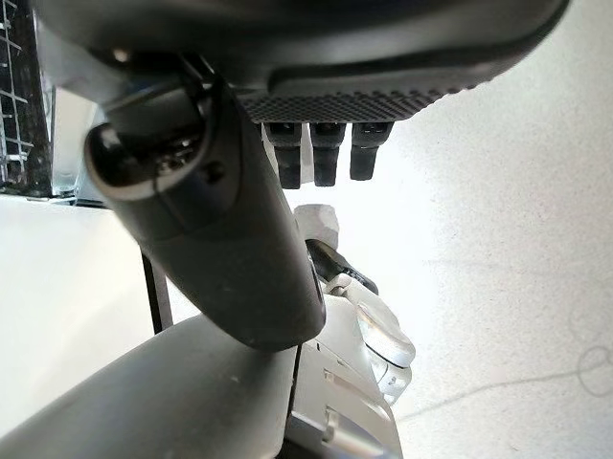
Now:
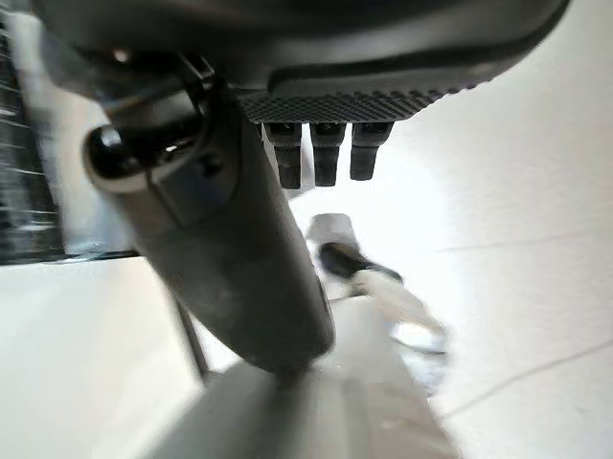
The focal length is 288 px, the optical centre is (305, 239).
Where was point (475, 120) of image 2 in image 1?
[478, 156]
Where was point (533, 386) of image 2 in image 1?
[470, 415]
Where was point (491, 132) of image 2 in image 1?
[490, 171]
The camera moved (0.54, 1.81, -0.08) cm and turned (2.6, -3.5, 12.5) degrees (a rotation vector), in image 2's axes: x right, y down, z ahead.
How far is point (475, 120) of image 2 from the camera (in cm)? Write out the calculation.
In image 1: (478, 156)
Lens distortion: small
Without the rotation = (478, 156) rotated by (-2.6, 3.5, -12.5) degrees = (478, 129)
Shift in y = 129 − 120 = 9 px, too small to triangulate
Depth ≈ 55.1 cm
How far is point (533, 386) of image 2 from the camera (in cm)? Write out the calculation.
In image 1: (470, 415)
Lens distortion: small
Without the rotation = (470, 415) rotated by (-2.6, 3.5, -12.5) degrees = (538, 396)
Shift in y = 396 − 386 = 10 px
Pixels from centre = 396 − 239 = 157 px
Depth = (focal length × move down − pixels from centre × move ahead) / shift = (288 × 1.81 − 157 × (-0.08)) / 10 = (521.28 − (-12.56)) / 10 = 533.84 / 10 = 53.4 cm
